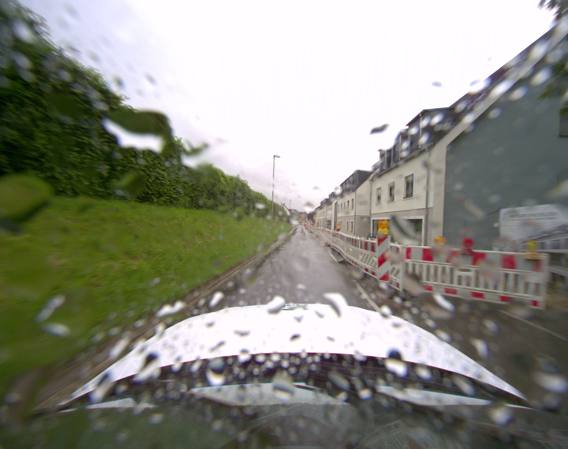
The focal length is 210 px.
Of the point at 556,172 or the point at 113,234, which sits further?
the point at 556,172

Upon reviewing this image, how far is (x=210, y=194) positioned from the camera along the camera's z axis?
1418cm

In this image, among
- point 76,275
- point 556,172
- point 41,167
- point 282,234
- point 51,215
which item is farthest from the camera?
point 282,234

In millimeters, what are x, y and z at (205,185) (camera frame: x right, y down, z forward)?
(-5284, -2356, 13589)

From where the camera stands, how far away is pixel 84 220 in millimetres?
4517

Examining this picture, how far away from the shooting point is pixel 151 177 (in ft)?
28.4

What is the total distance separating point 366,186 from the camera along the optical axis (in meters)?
25.0

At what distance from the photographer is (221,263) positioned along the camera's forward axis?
6.68 m

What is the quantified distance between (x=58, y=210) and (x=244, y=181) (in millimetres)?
18777

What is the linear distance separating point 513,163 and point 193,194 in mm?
16528

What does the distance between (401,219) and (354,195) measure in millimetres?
12702

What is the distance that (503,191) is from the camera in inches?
420

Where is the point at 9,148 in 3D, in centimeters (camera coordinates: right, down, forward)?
(-605, -160, 462)

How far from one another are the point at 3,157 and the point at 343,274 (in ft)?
27.7

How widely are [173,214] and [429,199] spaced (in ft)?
38.9

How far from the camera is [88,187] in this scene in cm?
645

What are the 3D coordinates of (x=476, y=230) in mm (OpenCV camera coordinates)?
(9590, 377, 10785)

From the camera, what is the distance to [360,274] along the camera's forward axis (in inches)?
199

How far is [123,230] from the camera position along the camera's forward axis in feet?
16.3

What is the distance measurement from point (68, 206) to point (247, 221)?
39.8 ft

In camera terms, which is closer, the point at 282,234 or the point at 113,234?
the point at 113,234

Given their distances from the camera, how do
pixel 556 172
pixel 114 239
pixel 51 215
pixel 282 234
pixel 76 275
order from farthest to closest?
pixel 282 234 > pixel 556 172 > pixel 114 239 > pixel 51 215 > pixel 76 275
